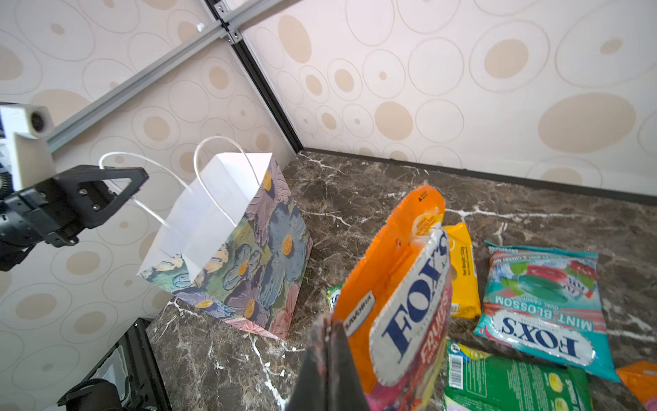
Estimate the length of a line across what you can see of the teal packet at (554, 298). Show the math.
Actual span ≈ 14.7 cm
Edges: (546, 359), (561, 249)
Span in pixels = sqrt((561 - 546)^2 + (359 - 249)^2) = 111 px
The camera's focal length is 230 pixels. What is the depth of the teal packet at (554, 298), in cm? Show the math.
Distance from the camera = focal length * actual span / span in pixels = 230 * 14.7 / 111 = 30.5 cm
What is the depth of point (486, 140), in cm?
47.8
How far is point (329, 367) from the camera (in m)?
0.07
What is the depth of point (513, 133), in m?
0.44
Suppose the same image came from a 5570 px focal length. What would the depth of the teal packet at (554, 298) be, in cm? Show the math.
Distance from the camera = focal length * actual span / span in pixels = 5570 * 14.7 / 111 = 737.6 cm
